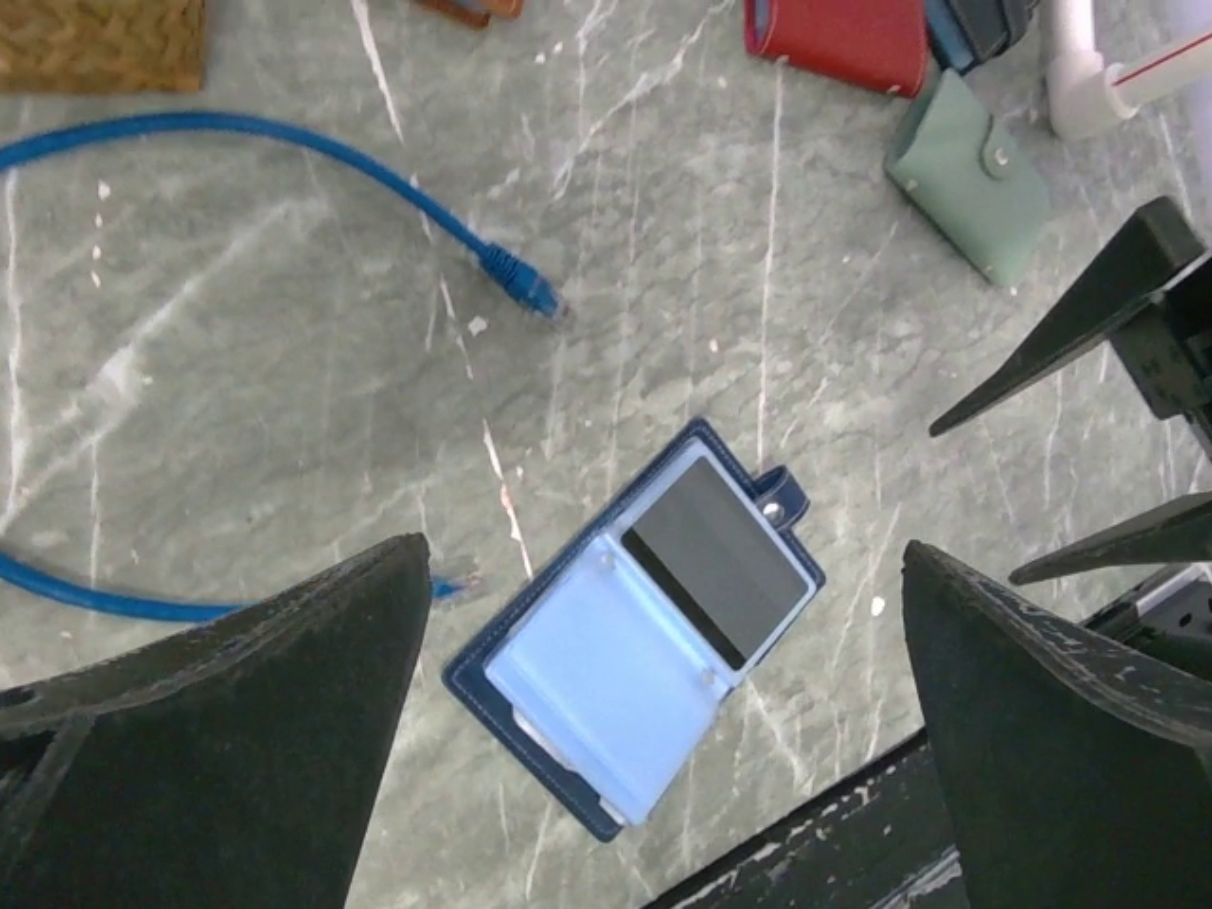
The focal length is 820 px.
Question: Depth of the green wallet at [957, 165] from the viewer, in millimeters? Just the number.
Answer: 453

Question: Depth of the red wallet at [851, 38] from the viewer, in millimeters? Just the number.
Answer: 413

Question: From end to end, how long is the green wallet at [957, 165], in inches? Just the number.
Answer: 4.3

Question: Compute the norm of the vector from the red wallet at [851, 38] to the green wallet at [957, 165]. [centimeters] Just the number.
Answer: 9.2

